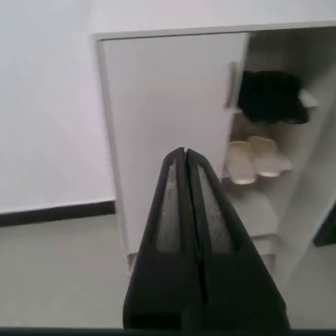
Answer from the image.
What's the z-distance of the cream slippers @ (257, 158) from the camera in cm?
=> 99.6
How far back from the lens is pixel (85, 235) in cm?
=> 123.4
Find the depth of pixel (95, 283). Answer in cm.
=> 110.2
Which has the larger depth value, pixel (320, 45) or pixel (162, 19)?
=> pixel (320, 45)
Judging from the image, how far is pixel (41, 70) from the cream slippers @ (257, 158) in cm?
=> 70.6
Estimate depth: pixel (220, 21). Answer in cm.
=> 56.9
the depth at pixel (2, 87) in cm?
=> 87.7
